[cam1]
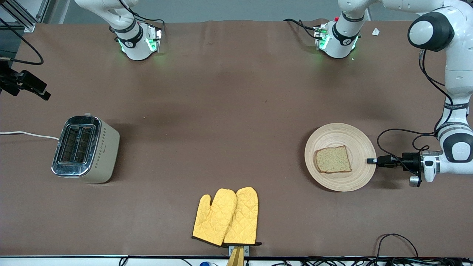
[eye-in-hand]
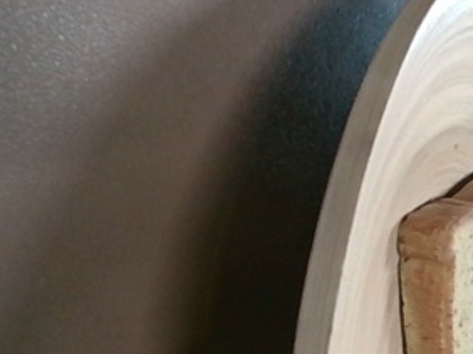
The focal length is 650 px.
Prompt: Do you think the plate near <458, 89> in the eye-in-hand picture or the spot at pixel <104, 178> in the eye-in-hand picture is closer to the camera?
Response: spot at pixel <104, 178> in the eye-in-hand picture

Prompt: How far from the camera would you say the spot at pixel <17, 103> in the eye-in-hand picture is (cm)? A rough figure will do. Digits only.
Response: 13

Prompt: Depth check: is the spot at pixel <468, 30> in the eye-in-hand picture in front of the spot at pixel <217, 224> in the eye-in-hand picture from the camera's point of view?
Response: No

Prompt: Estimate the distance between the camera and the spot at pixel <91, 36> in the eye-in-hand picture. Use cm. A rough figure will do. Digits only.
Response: 15

